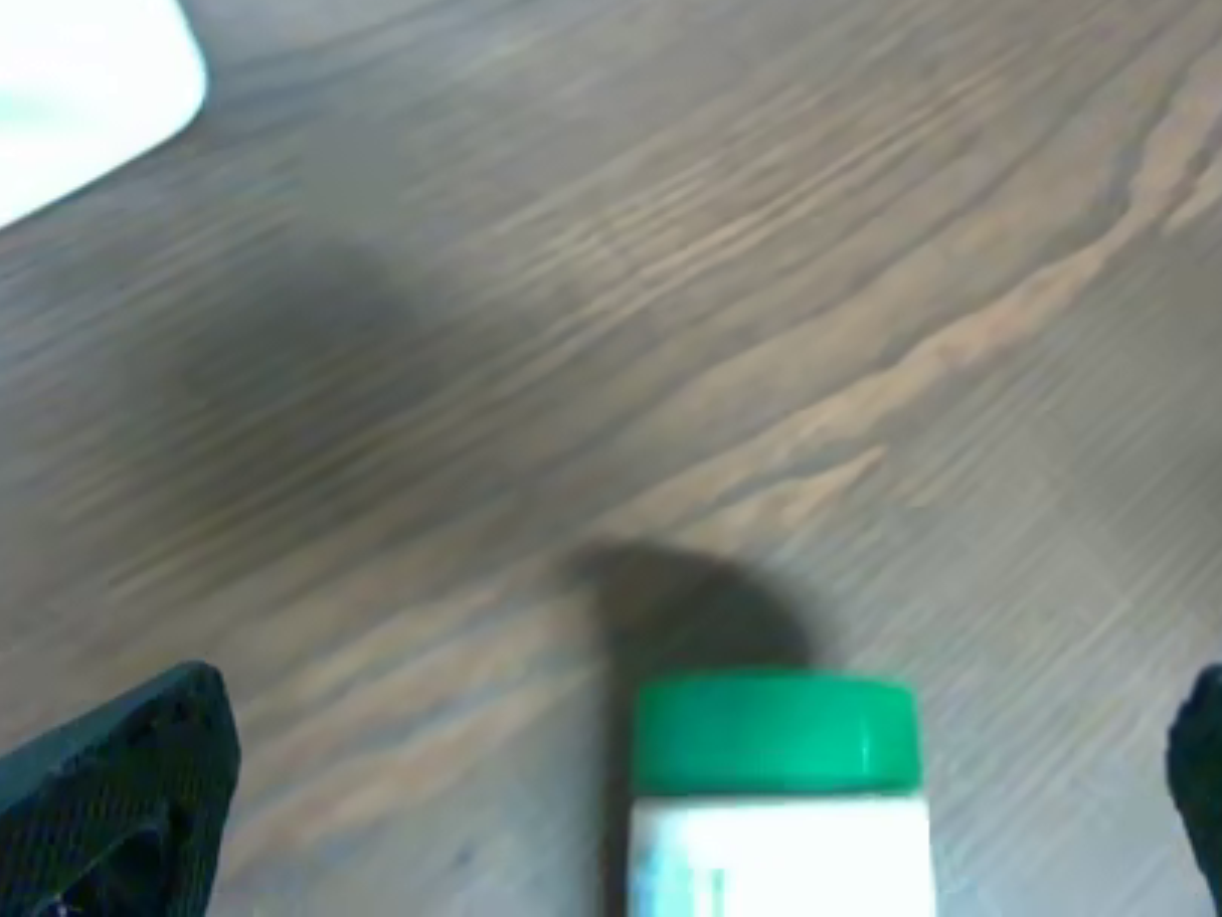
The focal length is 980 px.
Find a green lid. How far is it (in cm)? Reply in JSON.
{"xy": [743, 734], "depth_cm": 19.9}
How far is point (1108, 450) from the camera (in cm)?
30.6
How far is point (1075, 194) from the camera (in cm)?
34.2
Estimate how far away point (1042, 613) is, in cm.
28.2
